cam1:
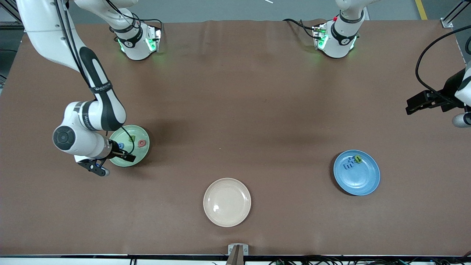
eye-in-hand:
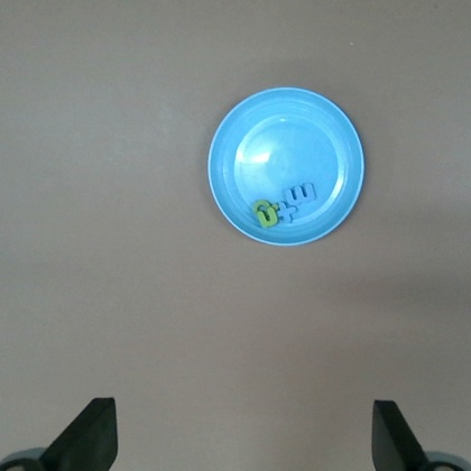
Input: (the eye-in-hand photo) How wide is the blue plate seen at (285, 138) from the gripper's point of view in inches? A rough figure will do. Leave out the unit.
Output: 8
